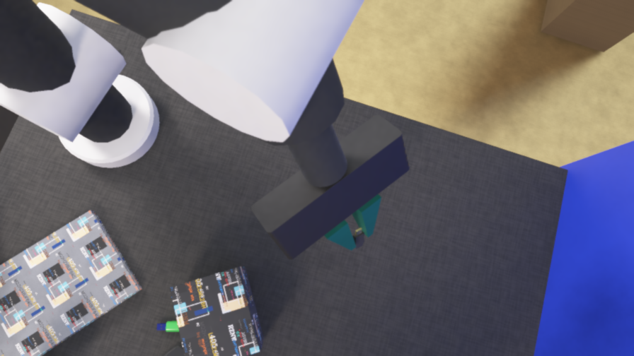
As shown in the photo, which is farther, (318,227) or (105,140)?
(105,140)

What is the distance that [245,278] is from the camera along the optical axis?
0.54m

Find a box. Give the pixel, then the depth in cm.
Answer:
[218, 315], 48.7 cm

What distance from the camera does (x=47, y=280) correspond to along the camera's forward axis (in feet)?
1.80

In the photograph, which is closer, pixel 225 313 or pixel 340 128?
pixel 225 313

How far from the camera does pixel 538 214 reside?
24.90 inches

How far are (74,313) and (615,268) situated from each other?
2.173ft

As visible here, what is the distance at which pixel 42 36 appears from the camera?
0.37 m

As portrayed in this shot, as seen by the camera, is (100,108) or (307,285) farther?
(307,285)

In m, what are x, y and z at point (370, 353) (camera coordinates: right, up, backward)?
(0.072, -0.237, -0.575)

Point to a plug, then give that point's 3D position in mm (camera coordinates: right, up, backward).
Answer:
(359, 237), at (47, -67, -474)

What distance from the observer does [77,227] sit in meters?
0.56

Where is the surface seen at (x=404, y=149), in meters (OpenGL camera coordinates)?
(0.081, 0.027, -0.396)

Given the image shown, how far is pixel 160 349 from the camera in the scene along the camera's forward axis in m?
0.56

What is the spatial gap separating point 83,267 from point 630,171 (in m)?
0.70

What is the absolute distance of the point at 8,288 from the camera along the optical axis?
1.781ft

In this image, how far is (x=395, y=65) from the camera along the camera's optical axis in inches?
63.25

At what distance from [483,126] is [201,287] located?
53.72 inches

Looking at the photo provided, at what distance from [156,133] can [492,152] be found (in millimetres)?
498
